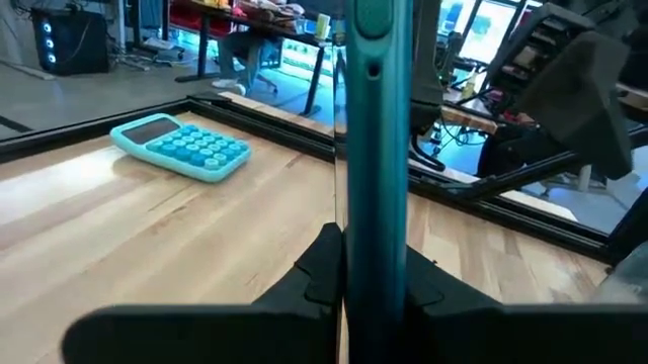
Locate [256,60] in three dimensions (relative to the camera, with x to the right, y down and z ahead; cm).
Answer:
(-75.4, -134.8, 353.2)

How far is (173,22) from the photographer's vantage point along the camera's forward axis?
403.8 centimetres

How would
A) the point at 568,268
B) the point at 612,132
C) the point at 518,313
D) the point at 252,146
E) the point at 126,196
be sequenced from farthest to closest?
the point at 252,146, the point at 568,268, the point at 126,196, the point at 612,132, the point at 518,313

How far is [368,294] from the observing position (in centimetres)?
6.5

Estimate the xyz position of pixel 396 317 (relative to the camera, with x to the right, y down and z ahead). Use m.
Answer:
(0.014, 0.027, 0.066)

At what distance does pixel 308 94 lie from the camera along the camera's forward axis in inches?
145.06

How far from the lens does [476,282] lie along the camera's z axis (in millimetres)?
370

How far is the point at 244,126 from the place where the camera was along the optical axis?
1.966ft

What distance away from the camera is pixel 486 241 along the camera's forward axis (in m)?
0.46

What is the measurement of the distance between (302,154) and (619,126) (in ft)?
1.44

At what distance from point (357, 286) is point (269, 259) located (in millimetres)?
272

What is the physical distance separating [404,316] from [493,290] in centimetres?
35.4

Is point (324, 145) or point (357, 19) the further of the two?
point (324, 145)

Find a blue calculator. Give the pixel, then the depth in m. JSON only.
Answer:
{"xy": [182, 150], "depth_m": 0.420}

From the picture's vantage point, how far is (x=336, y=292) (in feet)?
0.22

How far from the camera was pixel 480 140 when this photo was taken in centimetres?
210.7

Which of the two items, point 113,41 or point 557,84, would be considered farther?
point 113,41
